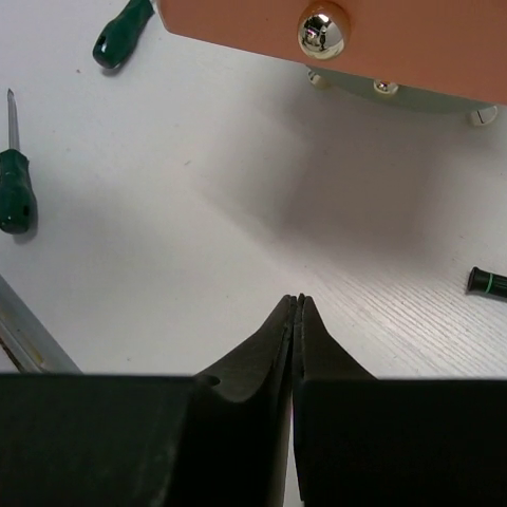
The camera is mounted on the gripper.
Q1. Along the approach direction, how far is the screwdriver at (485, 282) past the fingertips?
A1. 4.2 inches

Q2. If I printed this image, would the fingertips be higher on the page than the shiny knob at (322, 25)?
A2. no

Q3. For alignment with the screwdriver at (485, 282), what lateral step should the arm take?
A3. 5.4 inches right

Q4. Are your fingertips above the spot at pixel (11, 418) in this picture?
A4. yes

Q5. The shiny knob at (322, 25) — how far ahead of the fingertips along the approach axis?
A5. 3.9 inches

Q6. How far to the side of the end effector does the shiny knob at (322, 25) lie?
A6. 0.3 inches right

